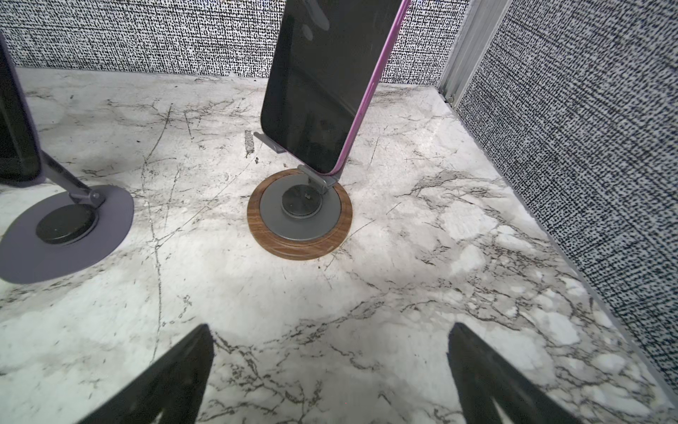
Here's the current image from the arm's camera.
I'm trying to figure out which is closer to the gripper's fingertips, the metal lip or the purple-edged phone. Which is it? The metal lip
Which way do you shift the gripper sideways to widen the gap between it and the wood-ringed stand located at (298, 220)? Right
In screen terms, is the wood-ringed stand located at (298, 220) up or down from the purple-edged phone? Down
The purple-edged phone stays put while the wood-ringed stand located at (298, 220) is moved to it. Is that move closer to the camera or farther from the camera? Closer
